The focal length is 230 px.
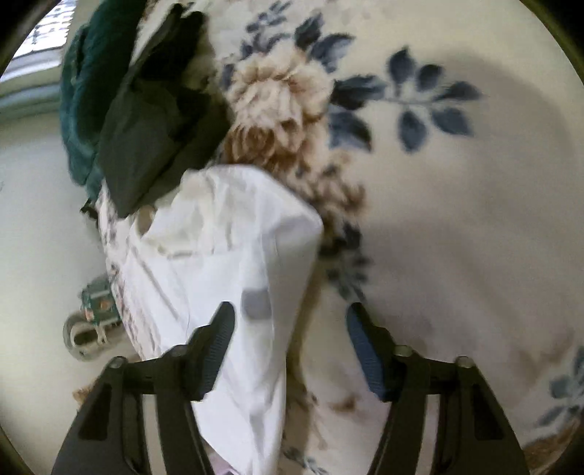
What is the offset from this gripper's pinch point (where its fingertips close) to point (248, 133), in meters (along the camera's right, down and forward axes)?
(-0.029, -0.114, 0.006)

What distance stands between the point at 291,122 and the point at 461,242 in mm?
103

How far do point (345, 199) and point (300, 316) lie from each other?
0.245 feet

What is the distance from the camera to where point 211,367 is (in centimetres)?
7.9

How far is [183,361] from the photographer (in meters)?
0.07

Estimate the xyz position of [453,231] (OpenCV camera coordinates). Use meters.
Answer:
(0.064, -0.007, 0.071)

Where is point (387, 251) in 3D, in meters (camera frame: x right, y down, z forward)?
(0.042, 0.001, 0.093)

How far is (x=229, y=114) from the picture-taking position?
5.72 inches

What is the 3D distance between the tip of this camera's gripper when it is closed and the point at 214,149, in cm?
13.6

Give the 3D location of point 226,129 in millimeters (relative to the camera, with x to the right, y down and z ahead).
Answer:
(-49, -91, 151)

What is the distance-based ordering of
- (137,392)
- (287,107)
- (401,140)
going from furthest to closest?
(287,107) > (401,140) > (137,392)

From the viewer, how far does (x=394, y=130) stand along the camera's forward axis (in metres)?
0.08

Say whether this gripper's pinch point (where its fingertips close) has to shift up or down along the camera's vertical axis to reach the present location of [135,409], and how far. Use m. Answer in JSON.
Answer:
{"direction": "down", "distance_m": 0.020}

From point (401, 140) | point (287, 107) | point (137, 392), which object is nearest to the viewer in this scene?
point (137, 392)

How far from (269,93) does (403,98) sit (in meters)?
0.08

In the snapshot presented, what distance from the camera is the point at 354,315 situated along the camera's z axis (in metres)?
0.10

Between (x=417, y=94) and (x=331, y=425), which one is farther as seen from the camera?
(x=331, y=425)

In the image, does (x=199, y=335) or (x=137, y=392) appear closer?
(x=137, y=392)

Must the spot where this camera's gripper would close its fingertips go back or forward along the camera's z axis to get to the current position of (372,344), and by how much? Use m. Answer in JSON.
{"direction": "back", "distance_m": 0.050}

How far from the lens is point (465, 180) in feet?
0.21

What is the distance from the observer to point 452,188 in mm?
68

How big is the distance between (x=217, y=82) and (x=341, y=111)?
13.0cm

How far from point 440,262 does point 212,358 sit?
10.3cm

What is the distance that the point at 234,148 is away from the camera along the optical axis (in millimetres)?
147

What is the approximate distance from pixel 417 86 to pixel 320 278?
0.11 m

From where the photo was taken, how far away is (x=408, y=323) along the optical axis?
0.296 feet

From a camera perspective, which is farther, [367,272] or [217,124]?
[217,124]
